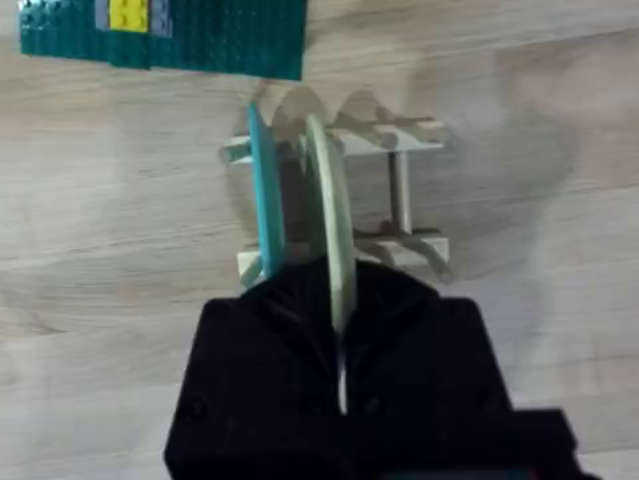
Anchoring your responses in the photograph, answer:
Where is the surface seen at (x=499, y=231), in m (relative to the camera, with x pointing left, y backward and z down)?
(-0.113, -0.300, -0.005)

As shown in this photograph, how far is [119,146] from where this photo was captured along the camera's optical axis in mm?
295

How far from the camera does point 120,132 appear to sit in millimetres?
293

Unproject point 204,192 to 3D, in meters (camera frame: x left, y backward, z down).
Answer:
(0.070, -0.300, -0.029)

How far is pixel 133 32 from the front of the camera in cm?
27.5

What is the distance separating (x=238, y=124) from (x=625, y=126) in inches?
9.07

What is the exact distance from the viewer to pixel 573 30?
0.896 feet

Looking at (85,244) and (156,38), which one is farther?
(85,244)

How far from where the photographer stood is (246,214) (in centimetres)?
30.2

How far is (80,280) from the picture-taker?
31.5cm

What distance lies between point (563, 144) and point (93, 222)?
11.43 inches

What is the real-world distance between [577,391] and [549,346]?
0.039 meters

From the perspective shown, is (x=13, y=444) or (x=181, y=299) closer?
(x=181, y=299)

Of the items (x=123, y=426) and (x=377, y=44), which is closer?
(x=377, y=44)

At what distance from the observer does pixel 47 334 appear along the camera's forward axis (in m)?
0.323

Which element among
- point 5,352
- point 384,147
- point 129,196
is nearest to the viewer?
point 384,147

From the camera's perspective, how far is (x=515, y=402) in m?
0.325

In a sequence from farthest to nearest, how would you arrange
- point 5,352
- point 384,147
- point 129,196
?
point 5,352 → point 129,196 → point 384,147

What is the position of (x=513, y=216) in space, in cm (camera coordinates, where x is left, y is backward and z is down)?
(-12.0, -29.8, -1.4)

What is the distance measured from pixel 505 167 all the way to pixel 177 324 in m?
0.228

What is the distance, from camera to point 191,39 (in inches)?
10.90

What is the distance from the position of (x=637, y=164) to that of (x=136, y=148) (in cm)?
30.3

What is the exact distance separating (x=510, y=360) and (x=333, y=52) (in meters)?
0.225
